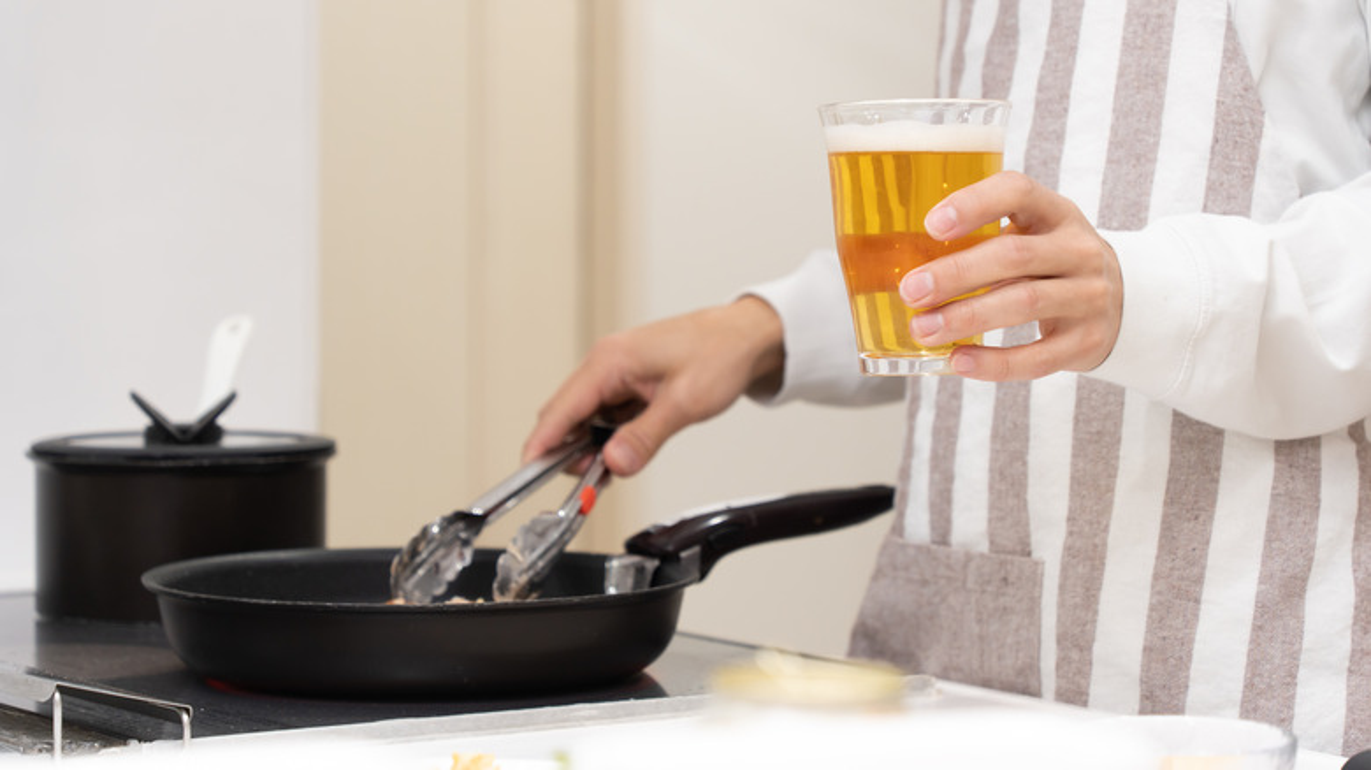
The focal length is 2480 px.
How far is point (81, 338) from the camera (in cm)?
171.3
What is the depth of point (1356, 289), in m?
1.221
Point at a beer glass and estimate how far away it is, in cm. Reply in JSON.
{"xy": [897, 204], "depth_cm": 109.3}
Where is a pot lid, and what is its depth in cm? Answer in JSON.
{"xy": [183, 443], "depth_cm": 149.2}
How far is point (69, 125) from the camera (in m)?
1.704
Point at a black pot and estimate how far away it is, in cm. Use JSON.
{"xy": [166, 507], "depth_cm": 144.7}
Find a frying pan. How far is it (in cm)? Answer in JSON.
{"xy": [459, 640], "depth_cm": 119.3}
